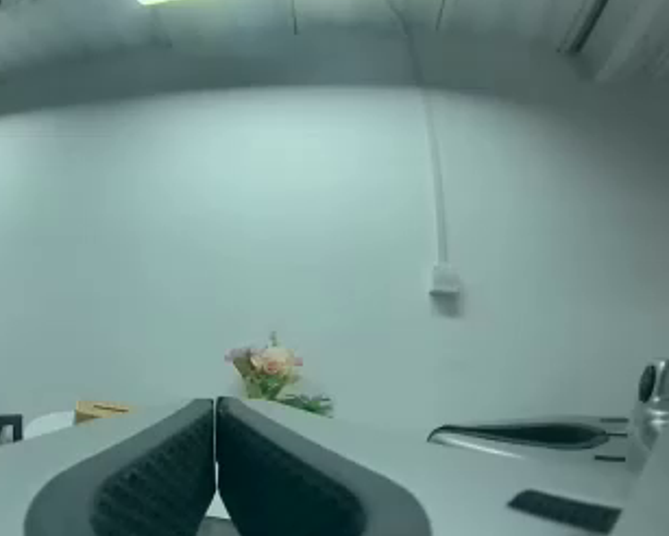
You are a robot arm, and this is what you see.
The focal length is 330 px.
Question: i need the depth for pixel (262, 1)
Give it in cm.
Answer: about 136.6 cm

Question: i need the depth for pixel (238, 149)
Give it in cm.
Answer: about 133.8 cm

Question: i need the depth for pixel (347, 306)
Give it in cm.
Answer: about 119.6 cm

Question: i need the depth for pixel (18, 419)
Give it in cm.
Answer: about 75.5 cm

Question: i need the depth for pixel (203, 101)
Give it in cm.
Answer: about 140.4 cm

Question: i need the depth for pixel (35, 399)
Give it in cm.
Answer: about 98.4 cm

